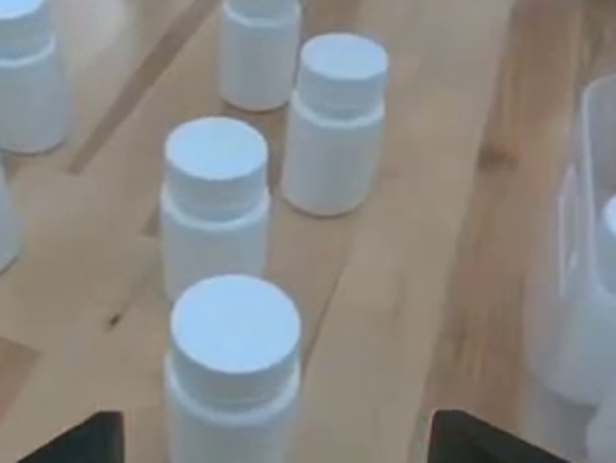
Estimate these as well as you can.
The estimated depth of the bottle cap @ (235, 322) from the camera is 196 mm.
A grasp on the bottle cap @ (235, 322) requires a jaw opening of about 34 mm.
